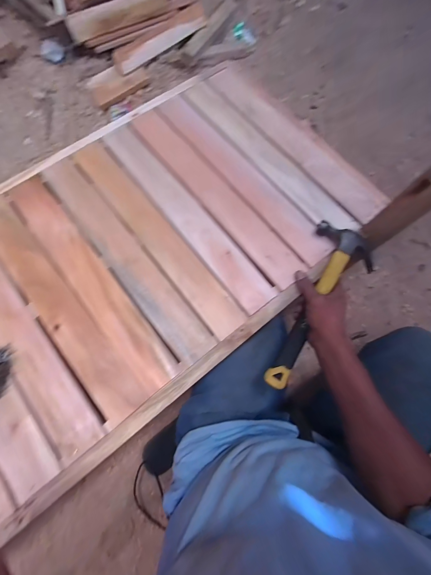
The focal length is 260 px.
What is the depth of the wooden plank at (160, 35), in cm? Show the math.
Opposite edges: (115, 67), (204, 12)
Physical span across the line of sight ≈ 42.1 cm
Apparent span = √((204 − 115)² + (67 − 12)²) = 105 px
Distance from the camera = focal length × physical span ÷ apparent span = 260 × 42.1 ÷ 105 = 104.2 cm
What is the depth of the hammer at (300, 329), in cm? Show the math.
Opposite edges: (337, 228), (281, 390)
Physical span across the line of sight ≈ 33.0 cm
Apparent span = √((337 − 281)² + (390 − 228)²) = 171 px
Distance from the camera = focal length × physical span ÷ apparent span = 260 × 33.0 ÷ 171 = 50.2 cm
